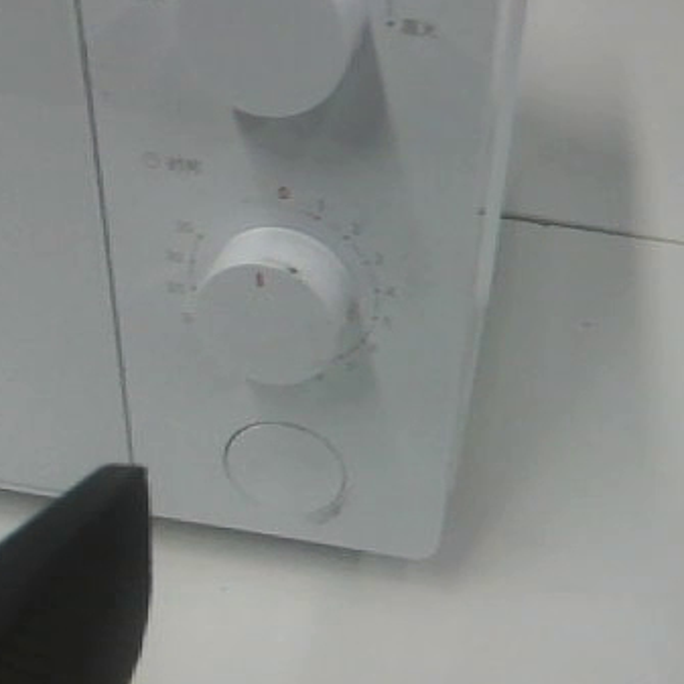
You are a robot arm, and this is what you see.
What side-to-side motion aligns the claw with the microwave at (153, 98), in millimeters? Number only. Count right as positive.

-64

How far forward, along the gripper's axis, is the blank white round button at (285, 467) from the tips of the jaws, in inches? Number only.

6.0

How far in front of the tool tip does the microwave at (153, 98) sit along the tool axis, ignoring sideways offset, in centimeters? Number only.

13.6

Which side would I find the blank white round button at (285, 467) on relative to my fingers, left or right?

left

